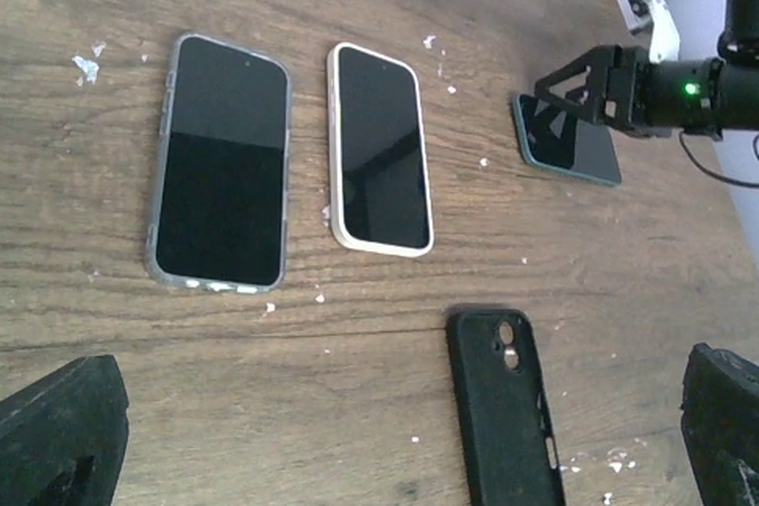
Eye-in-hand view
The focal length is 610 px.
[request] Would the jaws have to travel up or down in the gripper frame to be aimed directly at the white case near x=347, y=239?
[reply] In the end effector's frame, pointing straight at the white case near x=347, y=239 requires the gripper to move down.
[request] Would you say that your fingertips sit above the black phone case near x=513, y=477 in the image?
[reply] Yes.
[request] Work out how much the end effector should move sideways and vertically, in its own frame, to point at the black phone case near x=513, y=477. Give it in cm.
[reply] It's 7.2 cm right and 27.6 cm down in the gripper's frame.
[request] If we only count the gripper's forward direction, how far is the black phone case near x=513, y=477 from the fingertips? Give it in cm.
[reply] Roughly 20.0 cm ahead of the tips.
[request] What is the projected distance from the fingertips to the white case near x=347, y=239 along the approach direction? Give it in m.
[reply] Looks like 0.253 m.
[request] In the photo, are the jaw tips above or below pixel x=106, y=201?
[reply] In the photo, the jaw tips are below pixel x=106, y=201.
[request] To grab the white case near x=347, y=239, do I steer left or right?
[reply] Left for the white case near x=347, y=239.
